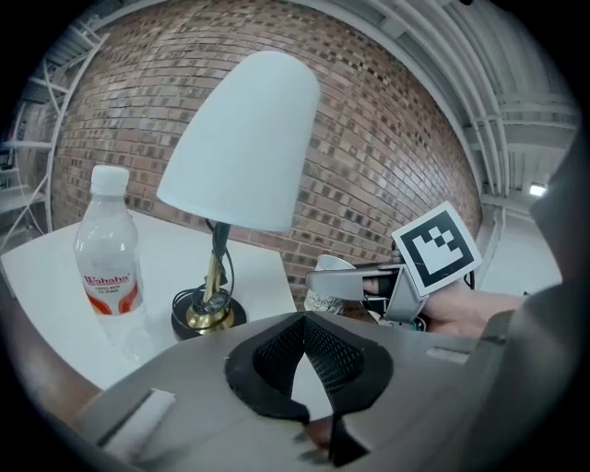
The spot at pixel (237, 311) or the spot at pixel (275, 243), which one's closer? Use a full sentence. Between the spot at pixel (275, 243) and the spot at pixel (237, 311), the one that comes first in depth is the spot at pixel (237, 311).
How far is the spot at pixel (339, 135) from where the picture was taken in mm? Use a full sentence. The spot at pixel (339, 135) is at a depth of 560 mm.
Order the spot at pixel (320, 196) and the spot at pixel (245, 218) by distance to the camera: which is closest? Use a full sentence. Of the spot at pixel (320, 196) and the spot at pixel (245, 218), the camera is closer to the spot at pixel (245, 218).
How far does the camera sit from the spot at pixel (212, 265) in mm? Use a full sentence. The z-distance from the camera to the spot at pixel (212, 265) is 168 mm.
